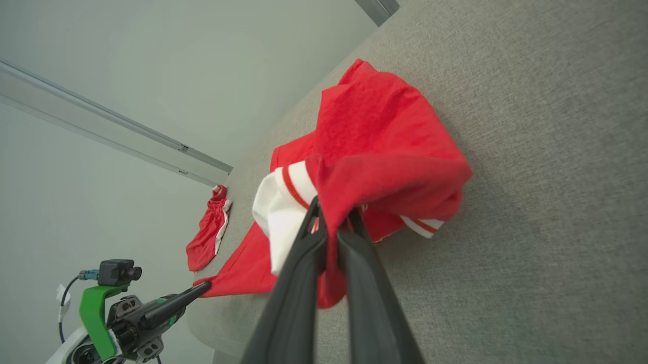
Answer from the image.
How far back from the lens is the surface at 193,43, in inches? 26.9 inches.
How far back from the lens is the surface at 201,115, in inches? 34.5 inches.
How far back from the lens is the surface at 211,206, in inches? 23.3 inches.
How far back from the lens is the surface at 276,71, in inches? 29.2 inches.
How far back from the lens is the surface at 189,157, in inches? 39.4 inches.
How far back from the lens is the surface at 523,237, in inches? 5.9 inches.
